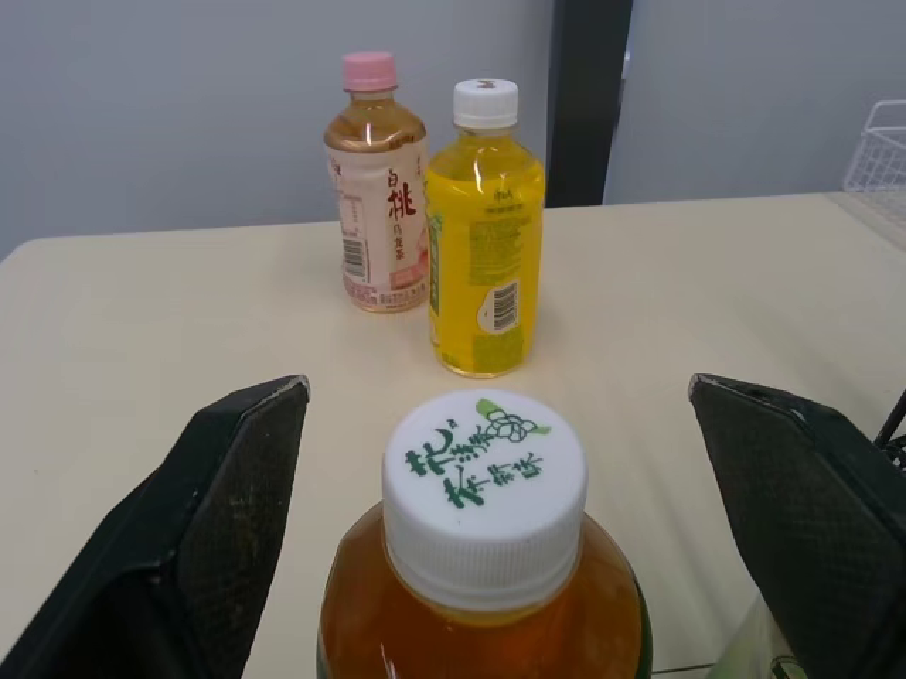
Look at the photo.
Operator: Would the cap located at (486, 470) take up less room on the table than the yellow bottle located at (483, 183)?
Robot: Yes.
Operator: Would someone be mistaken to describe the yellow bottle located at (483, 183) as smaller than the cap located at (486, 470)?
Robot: Yes.
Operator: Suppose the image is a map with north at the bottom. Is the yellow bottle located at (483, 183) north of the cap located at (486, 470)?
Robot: No.
